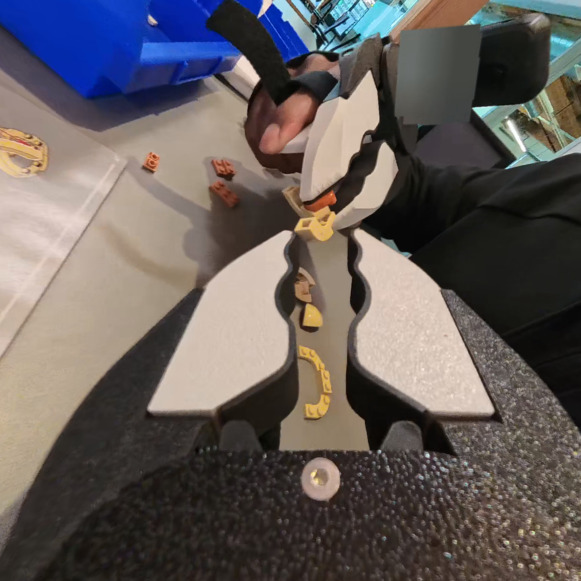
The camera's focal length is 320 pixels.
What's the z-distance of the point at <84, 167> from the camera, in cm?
I'd estimate 18.9 cm.

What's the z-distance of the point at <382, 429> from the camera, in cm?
I'd estimate 7.4 cm.

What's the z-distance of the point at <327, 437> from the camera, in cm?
I'd estimate 21.4 cm.

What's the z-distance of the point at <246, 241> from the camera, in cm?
I'd estimate 26.0 cm.

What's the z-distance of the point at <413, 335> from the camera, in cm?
I'd estimate 7.7 cm.

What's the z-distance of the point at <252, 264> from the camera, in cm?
I'd estimate 10.5 cm.

